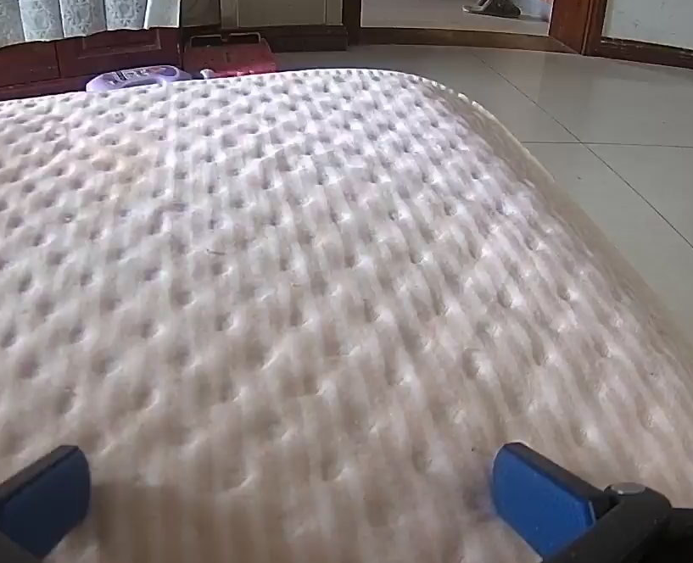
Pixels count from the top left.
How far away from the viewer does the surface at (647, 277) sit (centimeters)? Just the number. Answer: 114.6
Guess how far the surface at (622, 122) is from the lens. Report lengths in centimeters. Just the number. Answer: 177.6
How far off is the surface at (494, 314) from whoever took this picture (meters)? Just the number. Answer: 0.210
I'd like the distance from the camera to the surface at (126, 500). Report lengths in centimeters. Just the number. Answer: 14.5
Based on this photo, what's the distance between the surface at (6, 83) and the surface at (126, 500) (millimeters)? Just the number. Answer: 1650
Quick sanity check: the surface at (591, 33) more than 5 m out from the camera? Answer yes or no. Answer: No.
